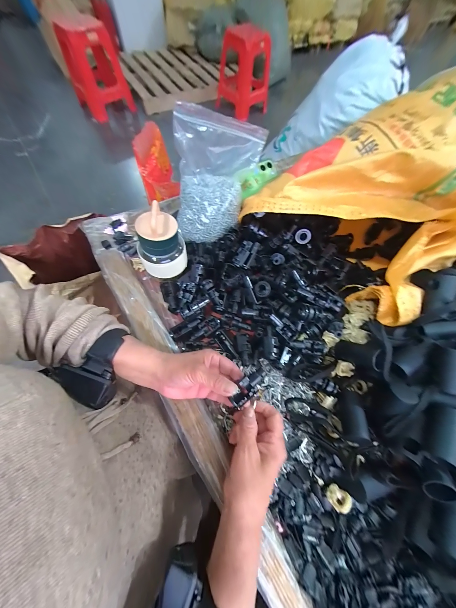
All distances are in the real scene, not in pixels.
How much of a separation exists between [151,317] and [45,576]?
0.845 feet

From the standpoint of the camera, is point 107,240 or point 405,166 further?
point 107,240

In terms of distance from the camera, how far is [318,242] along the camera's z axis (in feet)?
1.345

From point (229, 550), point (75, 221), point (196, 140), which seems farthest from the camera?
point (75, 221)

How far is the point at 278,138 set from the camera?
89.7cm

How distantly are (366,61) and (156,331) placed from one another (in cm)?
110.3

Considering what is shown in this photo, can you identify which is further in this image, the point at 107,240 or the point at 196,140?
the point at 107,240

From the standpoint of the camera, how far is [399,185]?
0.989 ft

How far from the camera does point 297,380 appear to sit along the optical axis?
1.021 feet

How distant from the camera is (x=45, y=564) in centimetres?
12.2

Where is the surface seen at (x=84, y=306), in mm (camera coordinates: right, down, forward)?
(-192, 4, 265)

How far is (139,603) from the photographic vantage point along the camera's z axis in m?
0.230

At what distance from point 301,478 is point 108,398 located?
0.276 m

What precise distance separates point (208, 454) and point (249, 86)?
2.652 meters

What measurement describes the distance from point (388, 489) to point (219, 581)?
225 millimetres

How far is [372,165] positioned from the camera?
285 millimetres

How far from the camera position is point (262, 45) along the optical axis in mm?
1530

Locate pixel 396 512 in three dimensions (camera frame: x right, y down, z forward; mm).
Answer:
(215, 266, 251)

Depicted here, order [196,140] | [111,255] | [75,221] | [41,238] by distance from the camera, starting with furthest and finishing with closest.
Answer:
[75,221]
[41,238]
[111,255]
[196,140]

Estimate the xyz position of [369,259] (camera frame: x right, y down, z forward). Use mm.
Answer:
(316, -100, 440)

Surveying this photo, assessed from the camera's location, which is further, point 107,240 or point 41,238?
point 41,238

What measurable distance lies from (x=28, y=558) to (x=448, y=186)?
54.8cm

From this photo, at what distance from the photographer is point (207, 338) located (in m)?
0.345
